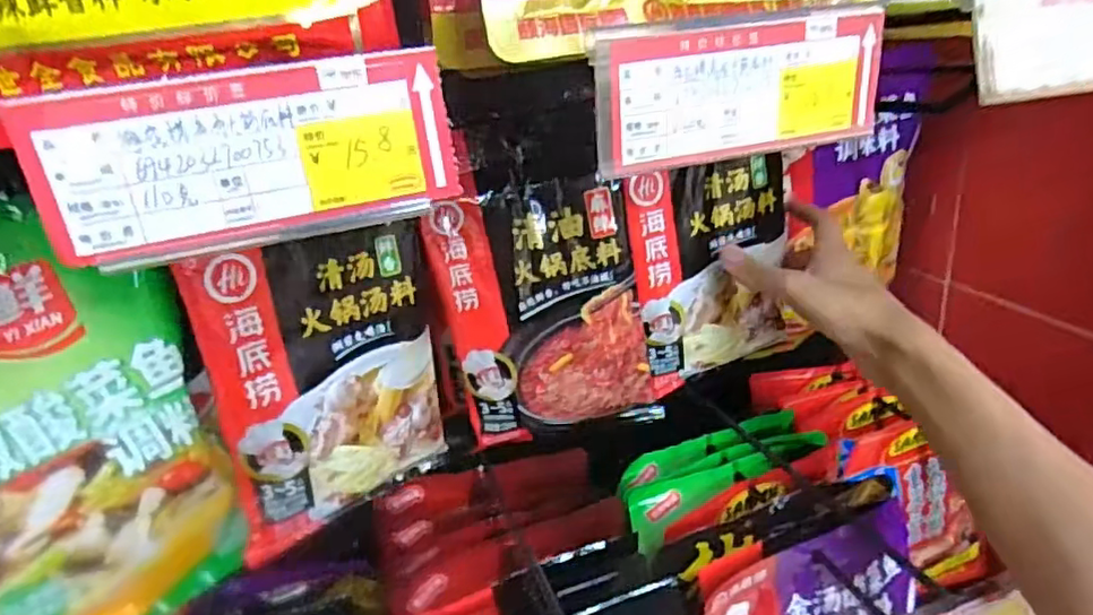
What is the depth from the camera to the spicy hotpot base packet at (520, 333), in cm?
47.7
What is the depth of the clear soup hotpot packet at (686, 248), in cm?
52.5
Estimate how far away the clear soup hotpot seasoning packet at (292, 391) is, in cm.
41.7
